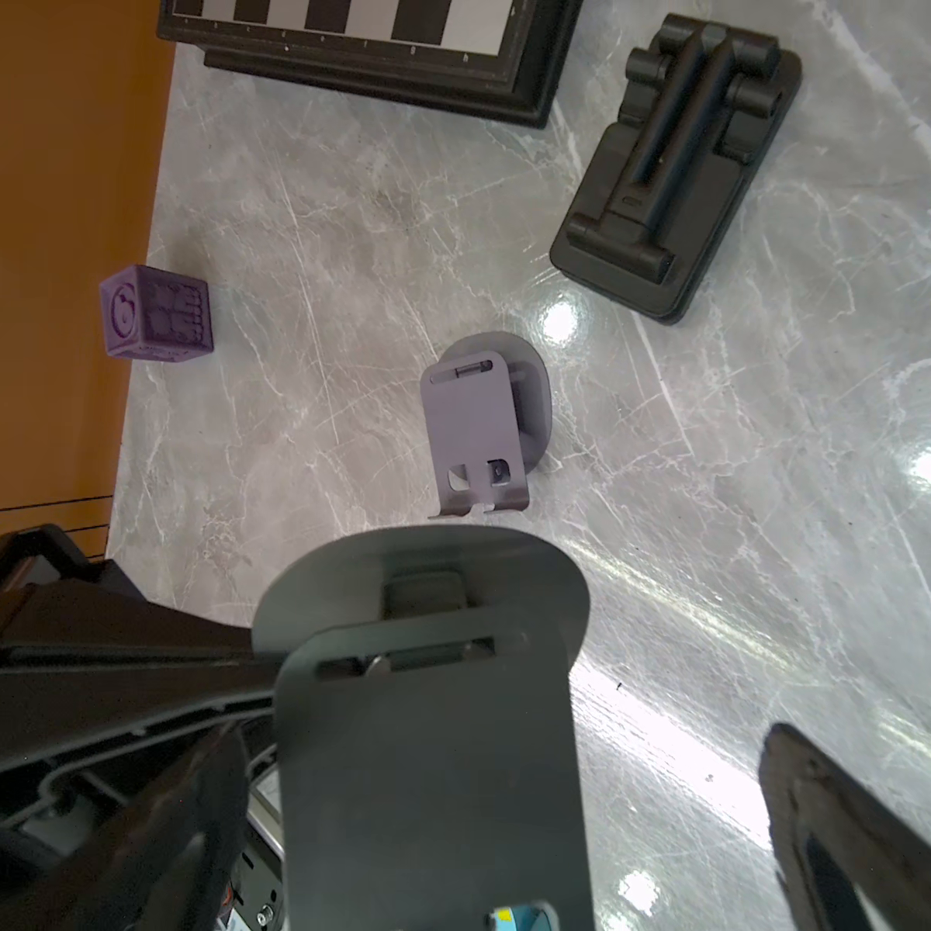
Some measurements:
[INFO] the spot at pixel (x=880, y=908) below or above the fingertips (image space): below
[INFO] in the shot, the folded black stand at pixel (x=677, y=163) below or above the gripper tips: above
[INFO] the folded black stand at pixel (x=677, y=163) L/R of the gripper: right
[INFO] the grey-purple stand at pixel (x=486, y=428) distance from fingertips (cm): 20.3
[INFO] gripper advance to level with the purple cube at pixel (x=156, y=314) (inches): 13.0
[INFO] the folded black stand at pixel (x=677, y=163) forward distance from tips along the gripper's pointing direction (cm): 19.0
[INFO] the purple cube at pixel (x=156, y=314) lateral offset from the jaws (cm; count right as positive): -26.5
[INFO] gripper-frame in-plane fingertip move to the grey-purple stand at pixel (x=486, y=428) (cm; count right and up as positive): -1.2, -2.9
